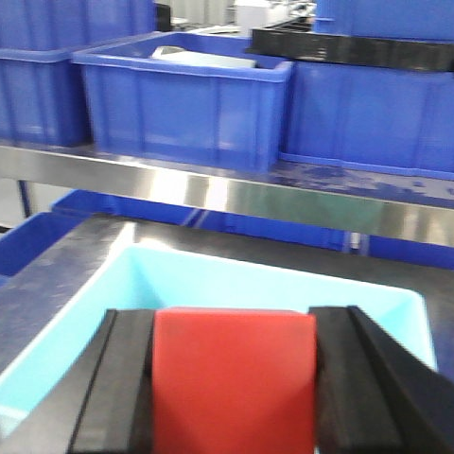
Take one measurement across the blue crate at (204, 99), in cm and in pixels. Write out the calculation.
True span ~ 33.3 cm
Edges: (86, 84), (284, 109)
Apparent span = sqrt((284 - 86)**2 + (109 - 84)**2) = 200 px
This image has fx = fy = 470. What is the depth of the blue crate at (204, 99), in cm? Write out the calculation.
Distance = focal length * true span / apparent span = 470 * 33.3 / 200 = 78.3 cm
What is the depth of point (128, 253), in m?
0.526
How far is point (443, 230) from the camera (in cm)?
66.4
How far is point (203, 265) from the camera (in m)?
0.514
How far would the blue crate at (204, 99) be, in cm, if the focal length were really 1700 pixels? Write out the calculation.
Distance = focal length * true span / apparent span = 1700 * 33.3 / 200 = 283.0 cm
